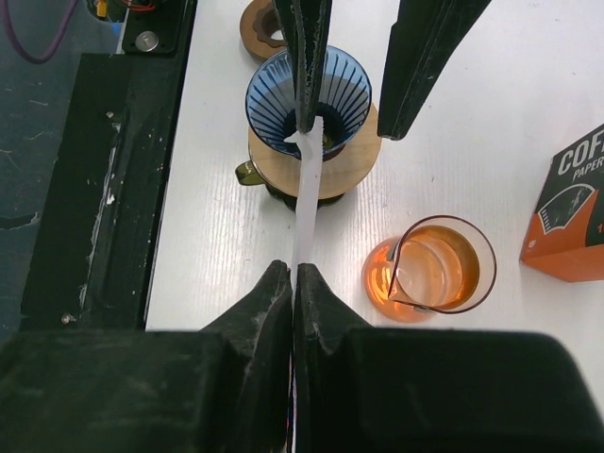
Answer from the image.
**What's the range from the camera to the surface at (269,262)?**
0.400 m.

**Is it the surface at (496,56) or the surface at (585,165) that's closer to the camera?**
The surface at (585,165).

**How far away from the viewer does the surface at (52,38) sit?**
0.479 m.

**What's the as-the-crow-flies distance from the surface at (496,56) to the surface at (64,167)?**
0.536 m.

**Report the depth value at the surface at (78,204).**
0.422 m.

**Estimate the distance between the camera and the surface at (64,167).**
0.433 m.

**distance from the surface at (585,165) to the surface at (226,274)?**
0.368 m.

